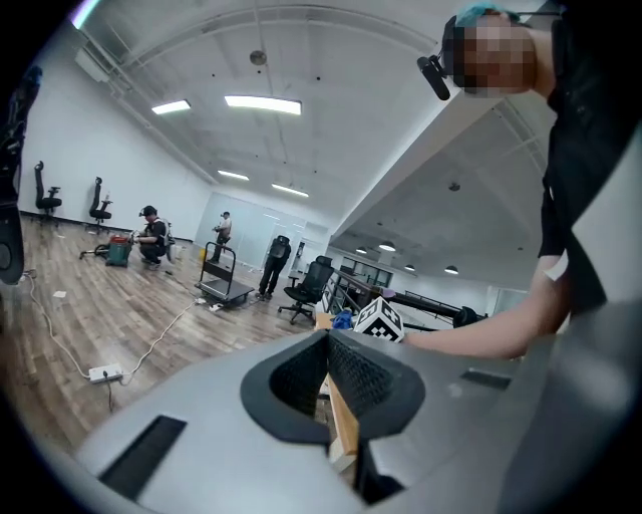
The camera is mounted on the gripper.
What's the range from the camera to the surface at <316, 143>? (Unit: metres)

3.26m

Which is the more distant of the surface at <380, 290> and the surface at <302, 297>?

the surface at <302, 297>

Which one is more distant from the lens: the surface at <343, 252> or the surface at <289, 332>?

the surface at <343, 252>

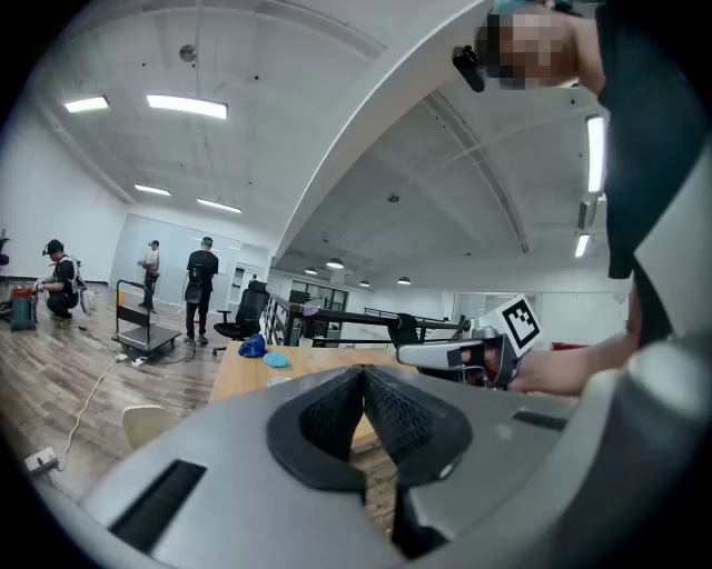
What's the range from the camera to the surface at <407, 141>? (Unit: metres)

1.89m

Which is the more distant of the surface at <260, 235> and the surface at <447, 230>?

the surface at <260, 235>

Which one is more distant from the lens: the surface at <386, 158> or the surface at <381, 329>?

the surface at <381, 329>

